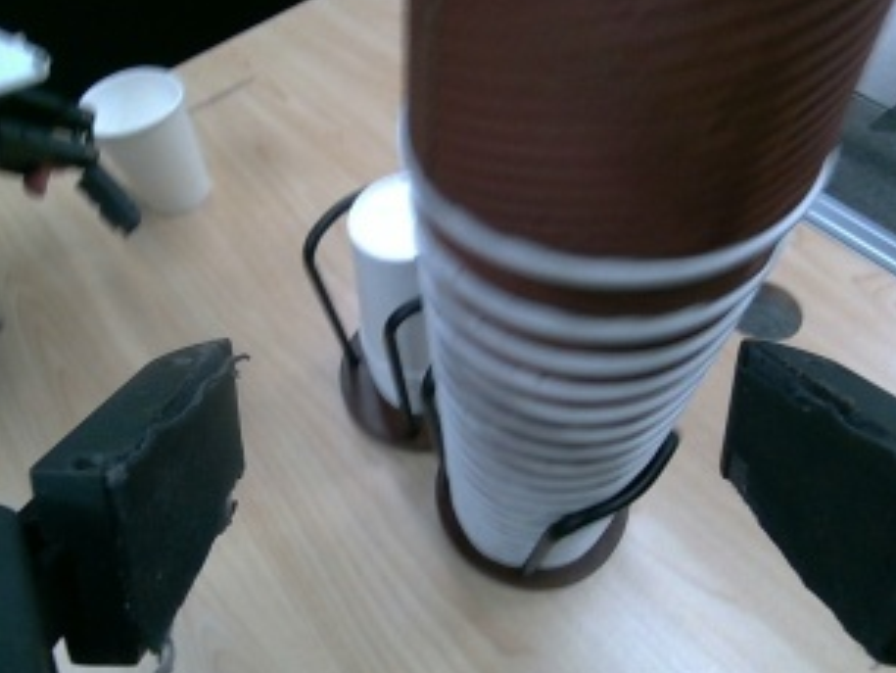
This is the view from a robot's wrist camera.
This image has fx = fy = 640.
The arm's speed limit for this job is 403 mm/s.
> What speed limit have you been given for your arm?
403 mm/s
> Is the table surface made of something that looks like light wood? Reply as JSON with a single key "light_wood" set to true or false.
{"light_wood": true}
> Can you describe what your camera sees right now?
A light wooden table holds two stacks of cups standing in holders with black wire arms, one tall with brown cups above white rims and one short and white. A single white cup stands apart toward the upper left, near a dark mechanical-looking object. Two dark gripper fingers come in from the left and right edges.
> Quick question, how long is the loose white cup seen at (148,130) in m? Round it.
approx. 0.11 m
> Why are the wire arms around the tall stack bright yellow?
The wire arms aren't yellow; they're black.
